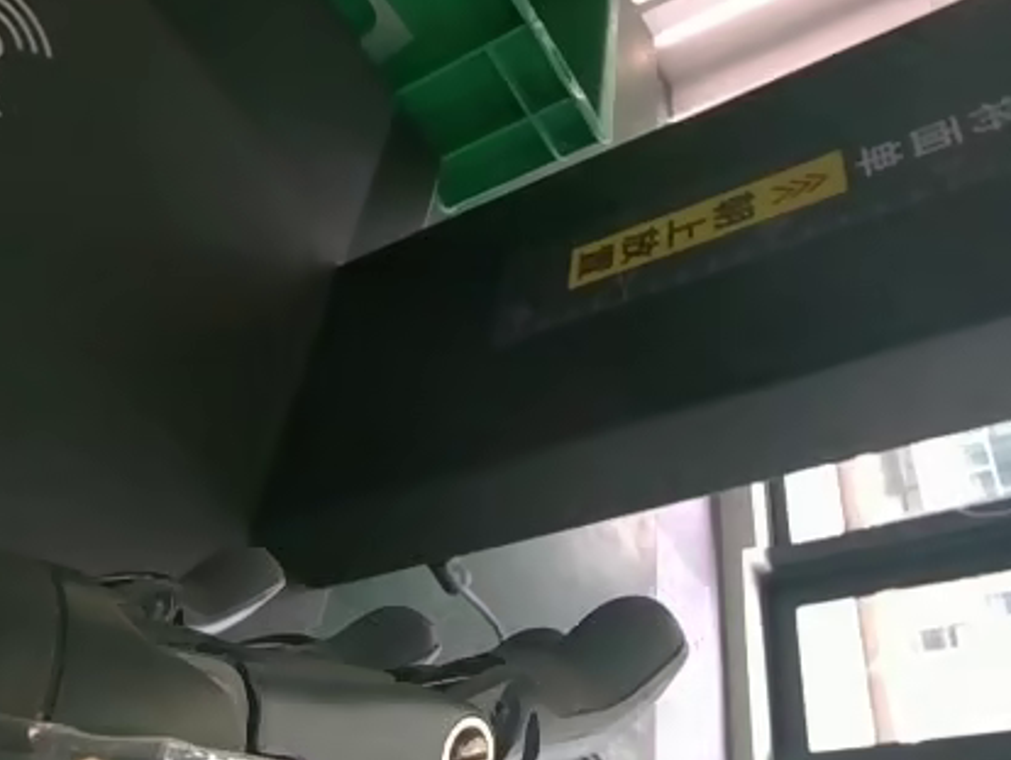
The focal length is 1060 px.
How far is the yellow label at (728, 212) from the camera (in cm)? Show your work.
Actual span: about 8.7 cm
Endpoints: (571, 270), (846, 170)
Span in pixels = sqrt((846 - 571)^2 + (270 - 170)^2) = 293 px
Depth = focal length * actual span / span in pixels = 1060 * 8.7 / 293 = 31.5 cm
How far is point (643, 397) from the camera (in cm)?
28.5
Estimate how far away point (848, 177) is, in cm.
29.4
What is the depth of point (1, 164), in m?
0.312
